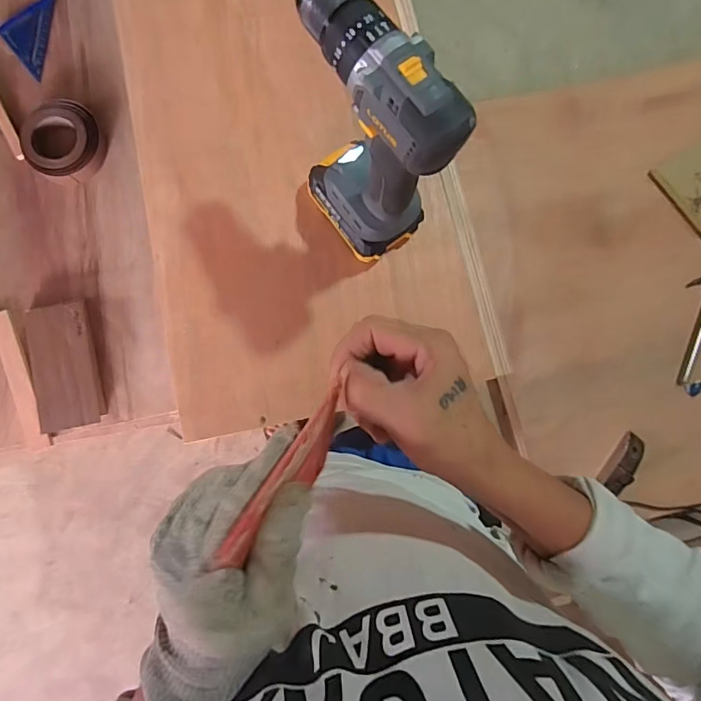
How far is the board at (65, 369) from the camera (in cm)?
118.4
